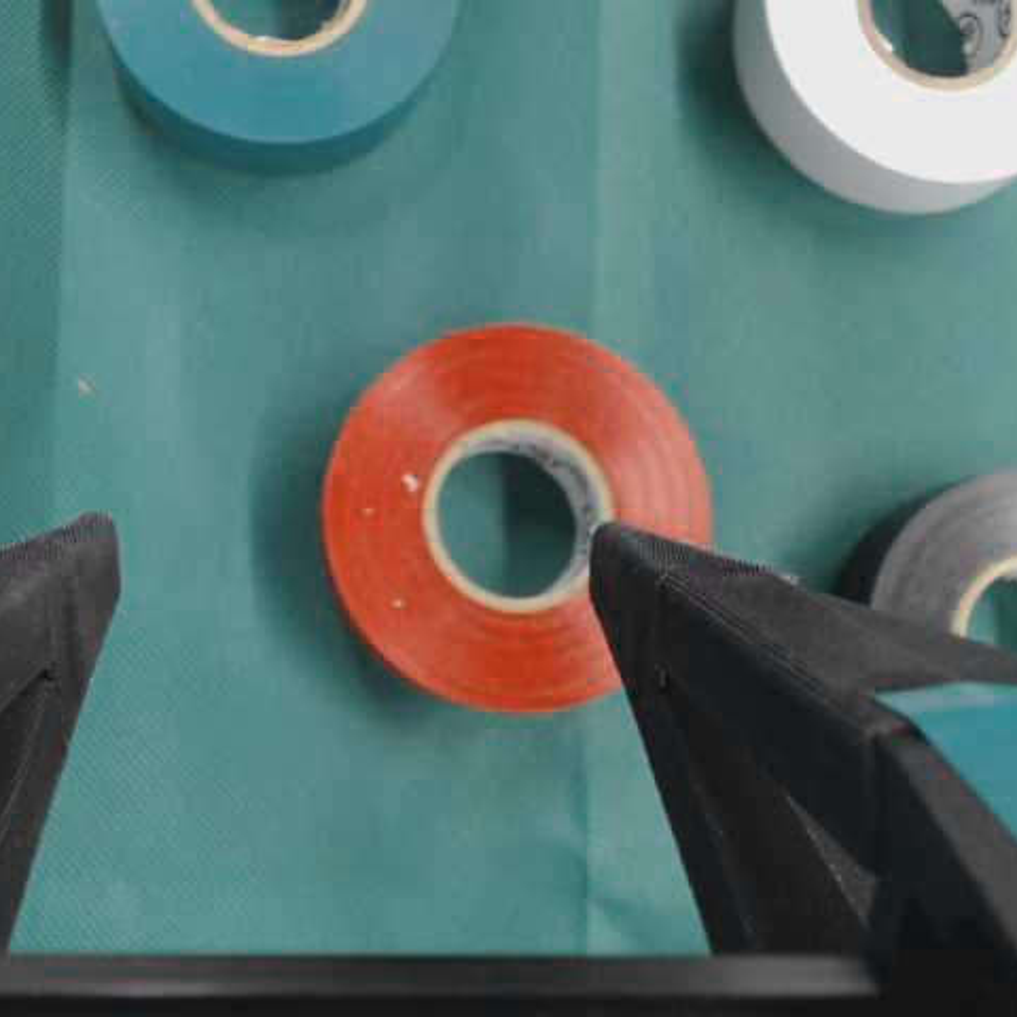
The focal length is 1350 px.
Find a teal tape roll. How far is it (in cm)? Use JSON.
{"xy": [261, 104], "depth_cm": 26.6}
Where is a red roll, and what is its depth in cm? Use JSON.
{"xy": [522, 390], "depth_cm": 26.1}
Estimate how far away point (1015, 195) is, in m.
0.296
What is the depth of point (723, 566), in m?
0.139
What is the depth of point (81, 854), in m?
0.257
